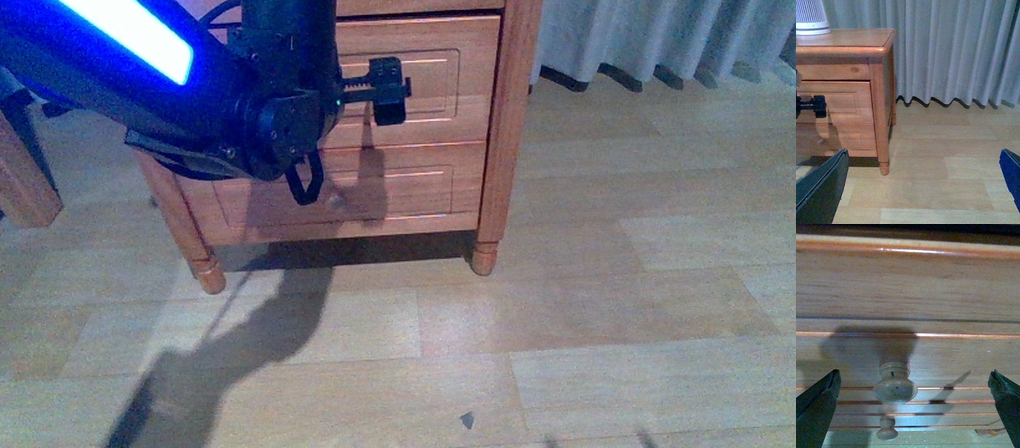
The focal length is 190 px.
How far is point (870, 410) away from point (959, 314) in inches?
5.55

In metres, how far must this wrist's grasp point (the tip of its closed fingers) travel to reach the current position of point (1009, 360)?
0.056

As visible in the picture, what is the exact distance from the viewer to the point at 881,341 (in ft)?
0.281

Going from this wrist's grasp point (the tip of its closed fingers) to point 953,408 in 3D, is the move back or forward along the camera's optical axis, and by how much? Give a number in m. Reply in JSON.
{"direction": "forward", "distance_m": 0.083}

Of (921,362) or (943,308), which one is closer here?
(943,308)

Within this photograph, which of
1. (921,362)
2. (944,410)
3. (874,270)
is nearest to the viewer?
(874,270)

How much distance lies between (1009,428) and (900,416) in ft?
0.443

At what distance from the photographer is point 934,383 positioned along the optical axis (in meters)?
0.132

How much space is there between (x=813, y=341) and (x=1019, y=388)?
0.317 feet

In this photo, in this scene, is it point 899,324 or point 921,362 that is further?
point 921,362

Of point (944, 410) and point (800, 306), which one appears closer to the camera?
point (800, 306)

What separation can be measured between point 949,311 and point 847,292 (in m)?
0.038

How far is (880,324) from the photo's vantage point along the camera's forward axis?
0.077 m

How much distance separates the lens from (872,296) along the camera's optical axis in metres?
0.065

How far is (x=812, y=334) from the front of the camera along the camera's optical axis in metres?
0.079

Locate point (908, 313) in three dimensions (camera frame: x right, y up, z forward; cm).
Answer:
(0.0, 0.9, 7.3)

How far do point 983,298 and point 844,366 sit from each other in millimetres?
77

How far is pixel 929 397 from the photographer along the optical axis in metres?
0.158

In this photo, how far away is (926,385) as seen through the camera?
13.3 centimetres

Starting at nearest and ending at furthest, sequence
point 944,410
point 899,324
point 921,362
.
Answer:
point 899,324, point 921,362, point 944,410

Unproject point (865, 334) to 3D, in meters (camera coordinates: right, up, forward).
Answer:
(-0.019, 0.001, 0.081)

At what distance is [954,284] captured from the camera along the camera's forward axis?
6.4 cm

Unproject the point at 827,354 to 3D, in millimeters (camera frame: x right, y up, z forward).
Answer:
(-41, -10, 92)

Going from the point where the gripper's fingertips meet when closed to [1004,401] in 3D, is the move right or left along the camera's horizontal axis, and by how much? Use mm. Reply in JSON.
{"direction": "right", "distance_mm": 43}

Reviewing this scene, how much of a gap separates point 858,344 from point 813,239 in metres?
0.048

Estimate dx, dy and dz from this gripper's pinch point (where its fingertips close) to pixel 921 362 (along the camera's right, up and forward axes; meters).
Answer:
(0.004, 0.008, 0.002)

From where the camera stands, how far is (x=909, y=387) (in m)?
0.094
